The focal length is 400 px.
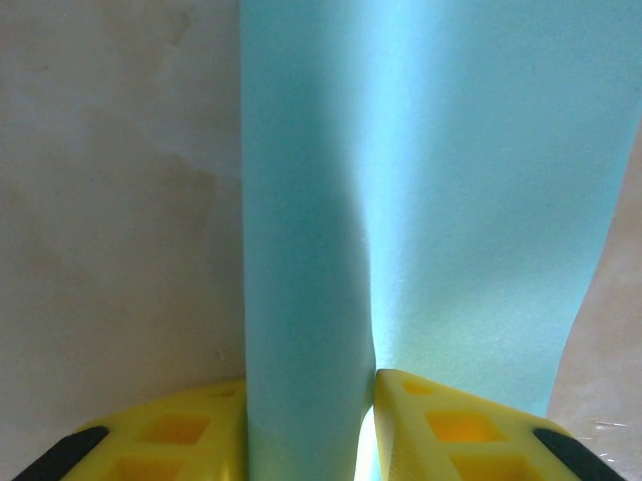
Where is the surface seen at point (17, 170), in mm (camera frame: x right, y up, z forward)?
(-49, 12, 64)

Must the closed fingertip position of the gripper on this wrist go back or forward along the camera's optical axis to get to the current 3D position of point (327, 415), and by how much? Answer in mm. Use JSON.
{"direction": "back", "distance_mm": 20}

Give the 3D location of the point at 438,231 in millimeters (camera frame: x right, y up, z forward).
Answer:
(26, 3, 84)

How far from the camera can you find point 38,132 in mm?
63

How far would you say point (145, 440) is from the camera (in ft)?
0.21

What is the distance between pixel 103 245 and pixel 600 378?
0.440 feet

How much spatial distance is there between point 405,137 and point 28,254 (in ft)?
0.23

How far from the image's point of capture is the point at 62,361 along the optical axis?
3.01 inches

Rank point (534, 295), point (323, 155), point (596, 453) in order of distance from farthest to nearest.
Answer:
point (596, 453), point (534, 295), point (323, 155)

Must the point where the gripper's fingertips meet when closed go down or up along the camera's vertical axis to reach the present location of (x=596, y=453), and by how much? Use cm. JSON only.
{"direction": "down", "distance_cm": 3.3}

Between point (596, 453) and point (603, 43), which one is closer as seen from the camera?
point (603, 43)

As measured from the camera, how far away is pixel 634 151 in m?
0.09

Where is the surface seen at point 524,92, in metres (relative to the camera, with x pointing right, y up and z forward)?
(0.042, 0.030, 0.078)

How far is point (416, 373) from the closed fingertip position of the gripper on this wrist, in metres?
0.02

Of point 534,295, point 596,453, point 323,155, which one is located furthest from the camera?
point 596,453

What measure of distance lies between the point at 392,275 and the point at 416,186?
0.063 ft

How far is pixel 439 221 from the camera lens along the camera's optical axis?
83mm

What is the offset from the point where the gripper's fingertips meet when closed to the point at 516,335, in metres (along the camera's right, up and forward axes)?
(0.050, 0.011, 0.005)

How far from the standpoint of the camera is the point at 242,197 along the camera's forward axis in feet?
0.24

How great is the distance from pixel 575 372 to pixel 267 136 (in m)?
0.11

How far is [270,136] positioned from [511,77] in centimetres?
4.9

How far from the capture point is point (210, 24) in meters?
0.06

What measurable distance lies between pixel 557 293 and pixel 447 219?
0.131ft

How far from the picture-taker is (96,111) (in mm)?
64

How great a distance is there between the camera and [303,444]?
7.2 cm

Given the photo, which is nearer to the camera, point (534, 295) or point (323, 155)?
point (323, 155)
